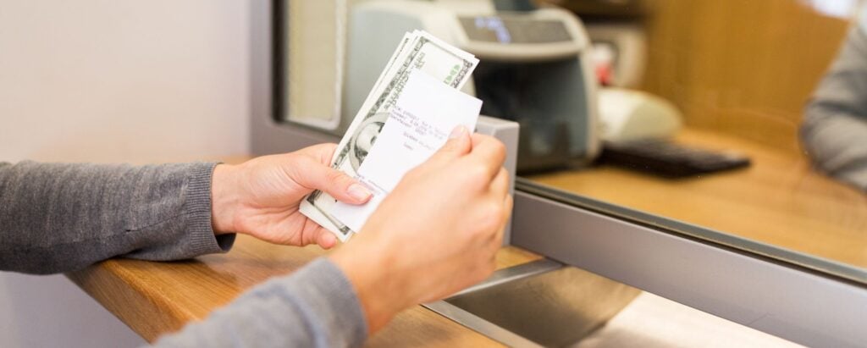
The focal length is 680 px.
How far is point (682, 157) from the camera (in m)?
1.162
